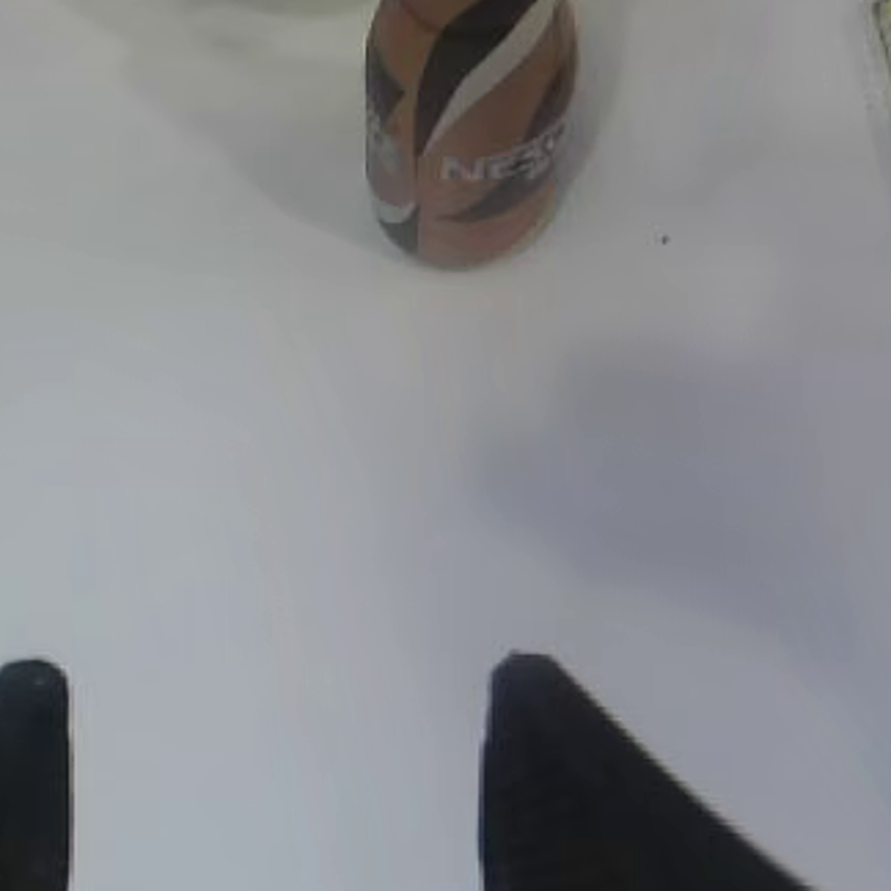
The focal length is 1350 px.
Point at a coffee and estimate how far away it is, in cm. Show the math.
Pixel: (474, 81)
Opposite edges: (369, 26), (573, 26)
Apparent span = 573 - 369 = 204 px
Actual span ≈ 5.0 cm
Distance from the camera = focal length · actual span / apparent span = 1350 · 5.0 / 204 = 33.1 cm
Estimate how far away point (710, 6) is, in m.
0.448
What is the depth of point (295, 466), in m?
0.404
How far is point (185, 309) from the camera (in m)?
0.427
